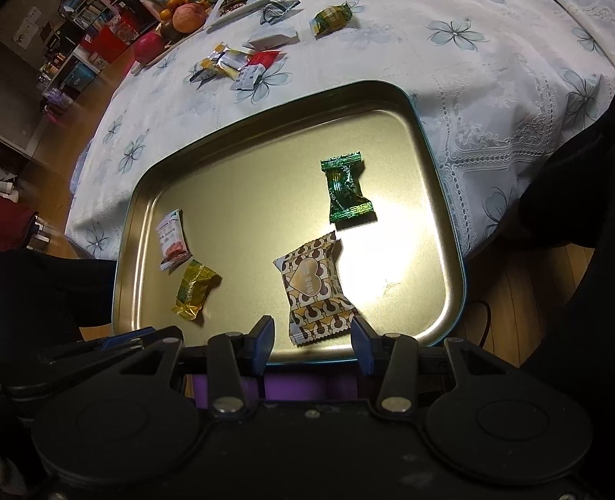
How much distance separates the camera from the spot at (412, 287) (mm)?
185 millimeters.

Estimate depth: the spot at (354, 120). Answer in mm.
235 millimeters.

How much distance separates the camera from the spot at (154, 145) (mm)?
360 millimeters.

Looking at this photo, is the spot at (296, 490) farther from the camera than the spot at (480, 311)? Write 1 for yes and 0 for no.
0

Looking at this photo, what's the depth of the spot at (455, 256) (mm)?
168 millimeters.

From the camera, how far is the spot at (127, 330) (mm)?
247 millimeters.

